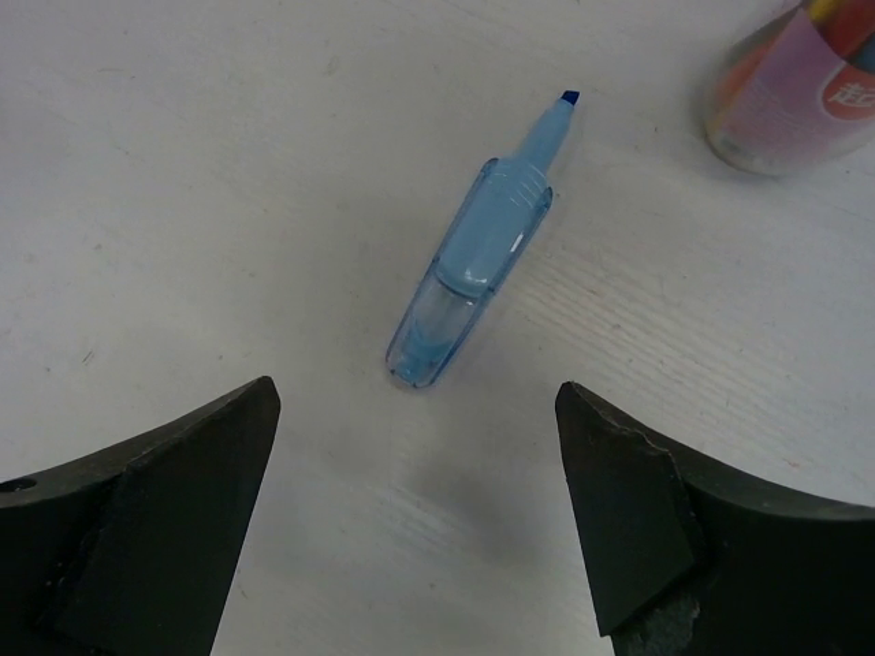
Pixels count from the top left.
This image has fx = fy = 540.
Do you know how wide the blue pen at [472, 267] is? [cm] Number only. 2.6
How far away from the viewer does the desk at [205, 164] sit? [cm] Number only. 20.8
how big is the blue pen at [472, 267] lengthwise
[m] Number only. 0.117
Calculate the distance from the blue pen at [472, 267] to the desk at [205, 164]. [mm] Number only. 115
